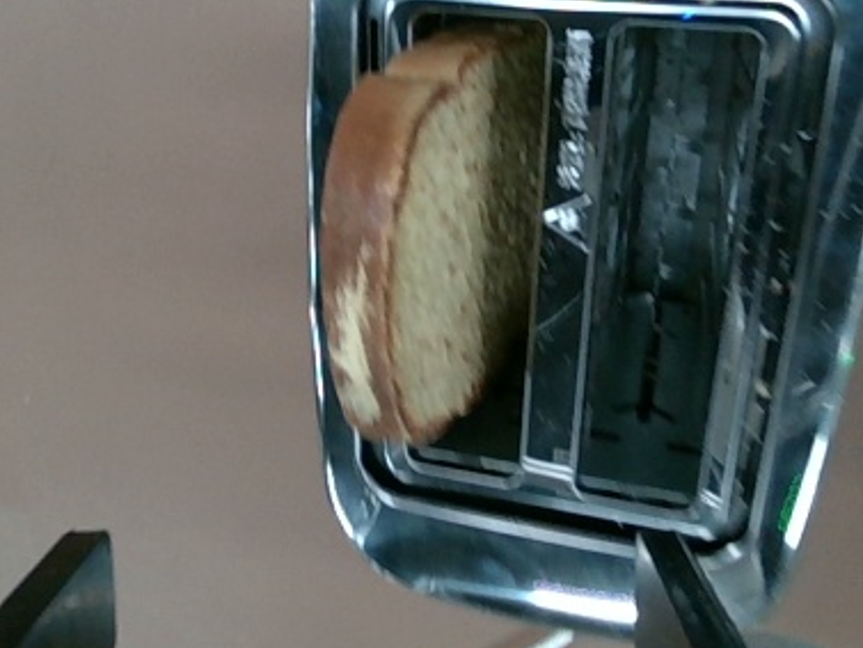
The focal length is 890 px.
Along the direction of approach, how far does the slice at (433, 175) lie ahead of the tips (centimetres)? About 5.7 cm, forward only.
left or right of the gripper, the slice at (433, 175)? Pretty sure it's right.
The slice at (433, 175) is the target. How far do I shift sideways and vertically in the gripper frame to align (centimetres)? Move the gripper 1.0 cm to the right and 6.7 cm up.
